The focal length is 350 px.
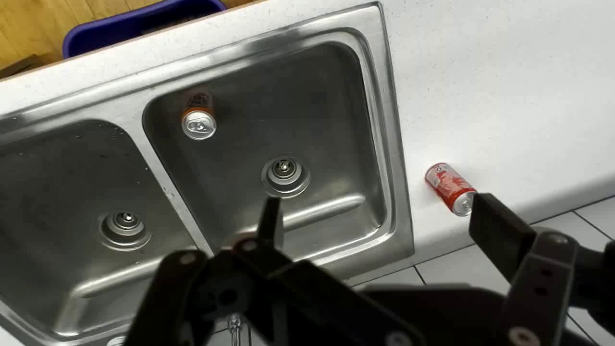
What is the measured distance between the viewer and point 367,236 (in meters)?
0.76

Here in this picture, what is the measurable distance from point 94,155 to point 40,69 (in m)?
0.23

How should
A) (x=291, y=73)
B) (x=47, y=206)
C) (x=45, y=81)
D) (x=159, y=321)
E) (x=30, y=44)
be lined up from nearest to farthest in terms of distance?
1. (x=159, y=321)
2. (x=45, y=81)
3. (x=291, y=73)
4. (x=47, y=206)
5. (x=30, y=44)

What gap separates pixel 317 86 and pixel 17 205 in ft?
2.10

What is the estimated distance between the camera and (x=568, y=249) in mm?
113

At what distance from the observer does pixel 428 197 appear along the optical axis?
0.73 metres

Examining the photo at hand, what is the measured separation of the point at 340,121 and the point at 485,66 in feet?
0.92

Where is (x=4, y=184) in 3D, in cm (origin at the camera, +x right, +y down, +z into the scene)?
(-58.2, 2.0, 67.3)

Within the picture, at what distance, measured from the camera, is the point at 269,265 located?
104 mm

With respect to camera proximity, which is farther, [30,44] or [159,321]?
[30,44]

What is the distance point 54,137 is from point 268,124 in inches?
15.40

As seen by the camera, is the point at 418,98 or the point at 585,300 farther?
the point at 418,98

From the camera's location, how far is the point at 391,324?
0.244ft

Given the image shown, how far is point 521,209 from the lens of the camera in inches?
31.49

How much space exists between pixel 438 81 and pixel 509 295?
1.874ft

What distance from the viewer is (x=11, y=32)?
129.6cm

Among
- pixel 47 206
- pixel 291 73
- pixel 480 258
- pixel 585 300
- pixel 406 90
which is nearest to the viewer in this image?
pixel 585 300

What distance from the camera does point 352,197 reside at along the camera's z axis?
0.82 meters

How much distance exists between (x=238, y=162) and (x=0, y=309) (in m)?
0.51

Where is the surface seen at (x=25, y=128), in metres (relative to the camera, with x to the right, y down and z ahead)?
(-0.410, -0.067, 0.508)

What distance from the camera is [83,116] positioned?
1.694ft

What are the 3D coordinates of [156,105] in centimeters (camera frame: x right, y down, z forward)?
(-27.0, -12.0, 62.0)
